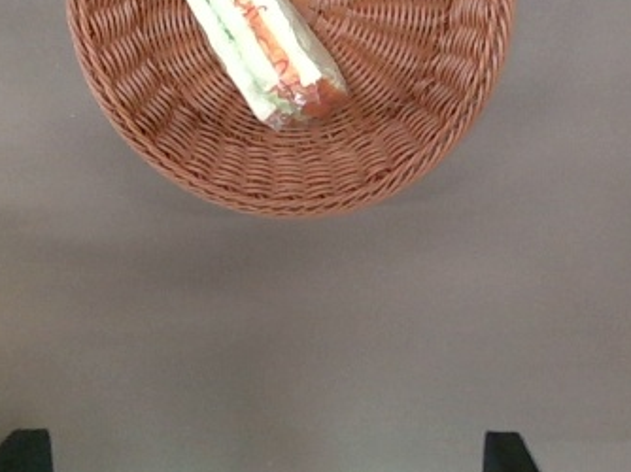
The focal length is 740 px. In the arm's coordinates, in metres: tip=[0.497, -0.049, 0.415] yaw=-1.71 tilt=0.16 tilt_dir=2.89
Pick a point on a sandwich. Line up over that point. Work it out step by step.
Sandwich: at (257, 29)
Spot straight below the gripper: (316, 113)
Error right in the picture ≈ -0.033 m
Error up in the picture ≈ 0.063 m
Picture right, in the arm's axes = (cos(yaw), sin(yaw)) = (cos(-1.71), sin(-1.71)) = (-0.139, -0.990)
Picture up, in the arm's axes = (-sin(yaw), cos(yaw)) = (0.990, -0.139)
Move = error right × picture right + error up × picture up = -0.033 × (-0.139, -0.990) + 0.063 × (0.990, -0.139) = (0.067, 0.024) m
Target = tip + move = (0.497, -0.049) + (0.067, 0.024) = (0.564, -0.025) m
Distance to move = √(0.067² + 0.024²) = 0.071 m
Already lined up (within 0.02 m)? 0.071 ≥ 0.02, so no
